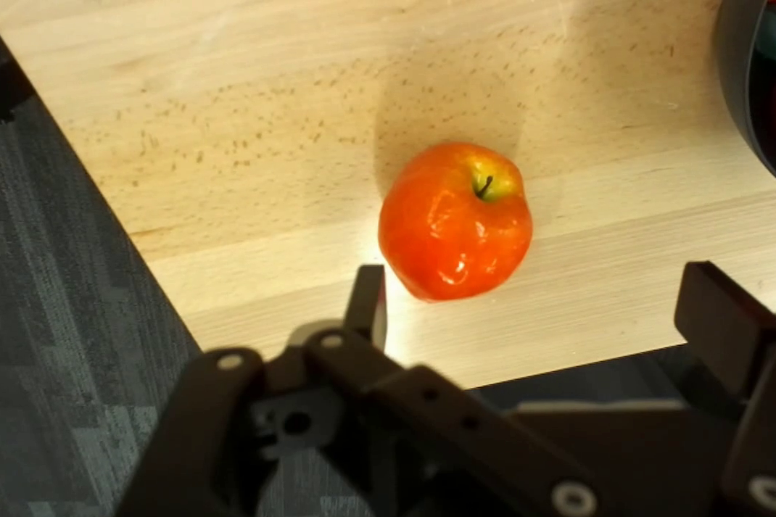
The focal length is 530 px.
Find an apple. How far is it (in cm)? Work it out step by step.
Pixel: (455, 216)
Endpoints: (435, 146), (470, 296)
Size in the image = sqrt((470 - 435)**2 + (296 - 146)**2) = 154 px
Actual size ~ 7.5 cm
Depth = focal length * actual size / size in the image = 530 * 7.5 / 154 = 25.8 cm
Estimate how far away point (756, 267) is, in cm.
36.8
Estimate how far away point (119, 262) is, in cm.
128.6
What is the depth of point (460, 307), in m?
0.36
